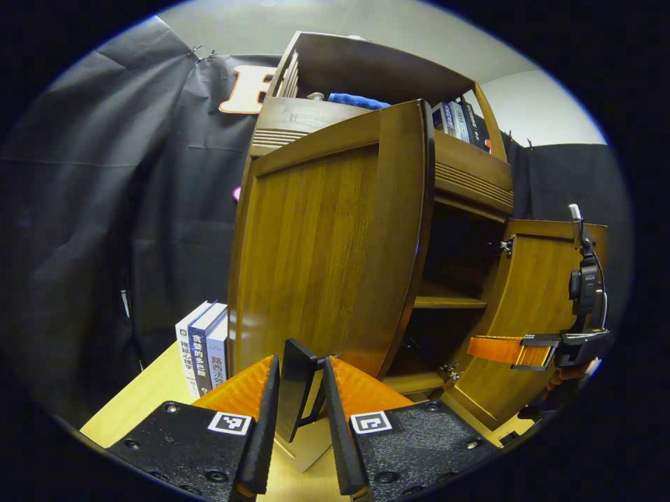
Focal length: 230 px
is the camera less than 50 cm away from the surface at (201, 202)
nope
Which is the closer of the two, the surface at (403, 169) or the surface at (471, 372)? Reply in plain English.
Looking at the surface at (403, 169) and the surface at (471, 372), the camera sits closer to the surface at (403, 169).
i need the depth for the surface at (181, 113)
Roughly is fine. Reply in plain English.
The depth of the surface at (181, 113) is 45 cm.
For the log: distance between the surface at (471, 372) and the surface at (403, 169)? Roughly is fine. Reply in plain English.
Straight-line distance, the surface at (471, 372) to the surface at (403, 169): 54 cm.
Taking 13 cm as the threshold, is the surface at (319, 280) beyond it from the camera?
yep
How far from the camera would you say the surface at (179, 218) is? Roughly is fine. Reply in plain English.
The z-distance from the camera to the surface at (179, 218) is 56 cm.
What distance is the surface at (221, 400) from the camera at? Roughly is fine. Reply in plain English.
Seen from the camera, the surface at (221, 400) lies at a depth of 7 cm.
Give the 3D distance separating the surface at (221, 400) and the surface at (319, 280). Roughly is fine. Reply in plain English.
The distance of the surface at (221, 400) from the surface at (319, 280) is about 13 cm.
